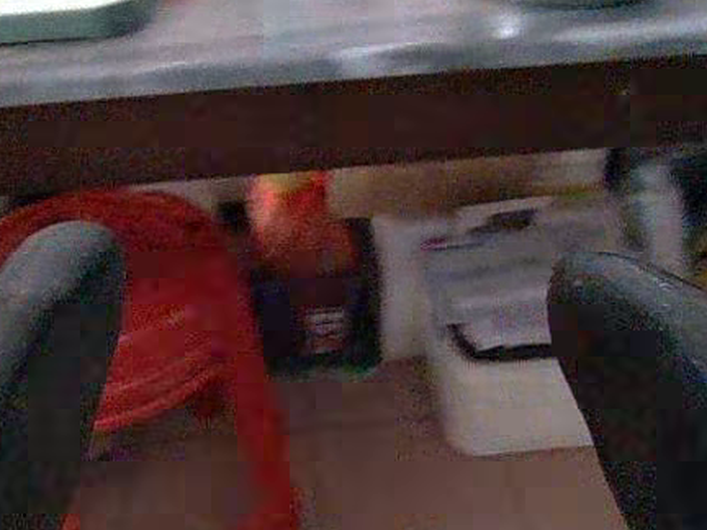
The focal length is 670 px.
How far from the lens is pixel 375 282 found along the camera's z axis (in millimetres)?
1137

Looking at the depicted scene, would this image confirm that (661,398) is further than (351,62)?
No

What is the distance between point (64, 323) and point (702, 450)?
0.227 feet

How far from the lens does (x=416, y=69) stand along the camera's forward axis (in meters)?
0.419

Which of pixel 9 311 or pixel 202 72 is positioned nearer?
pixel 9 311

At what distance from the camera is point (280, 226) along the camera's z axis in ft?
3.537

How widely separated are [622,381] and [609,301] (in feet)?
0.034

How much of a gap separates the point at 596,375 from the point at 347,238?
3.314ft

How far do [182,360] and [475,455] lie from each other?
57.6cm

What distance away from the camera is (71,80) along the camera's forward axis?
405mm

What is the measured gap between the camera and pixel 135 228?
2.402 feet

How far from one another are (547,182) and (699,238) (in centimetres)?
24.1

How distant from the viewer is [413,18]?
0.476m

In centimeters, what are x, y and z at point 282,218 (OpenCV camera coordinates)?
(-11.6, -7.6, 107.2)

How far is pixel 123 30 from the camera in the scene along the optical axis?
454mm

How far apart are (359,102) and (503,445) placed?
0.763 meters

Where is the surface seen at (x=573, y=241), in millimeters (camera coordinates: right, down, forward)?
(333, -37, 1034)

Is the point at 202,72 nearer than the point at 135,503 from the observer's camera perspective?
Yes

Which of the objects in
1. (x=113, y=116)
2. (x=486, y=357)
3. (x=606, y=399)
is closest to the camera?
(x=606, y=399)

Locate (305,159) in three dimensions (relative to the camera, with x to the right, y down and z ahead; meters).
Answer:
(-0.034, -0.074, 0.460)

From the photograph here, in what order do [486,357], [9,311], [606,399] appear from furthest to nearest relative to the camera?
[486,357] → [606,399] → [9,311]

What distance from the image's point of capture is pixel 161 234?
72.6 cm

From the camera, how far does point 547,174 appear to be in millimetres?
1070
